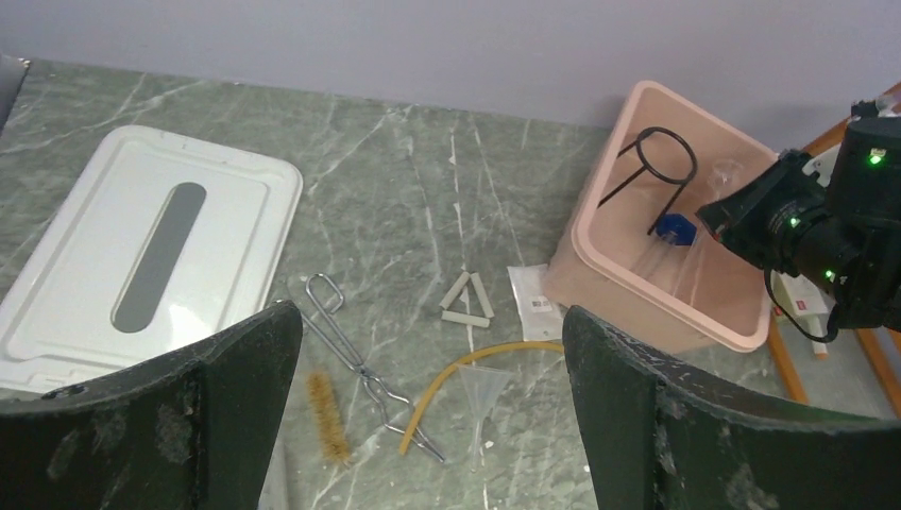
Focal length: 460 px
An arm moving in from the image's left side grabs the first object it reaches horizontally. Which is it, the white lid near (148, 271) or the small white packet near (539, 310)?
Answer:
The white lid
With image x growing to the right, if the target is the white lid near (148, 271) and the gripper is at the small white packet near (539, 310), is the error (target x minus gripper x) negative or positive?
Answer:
Negative
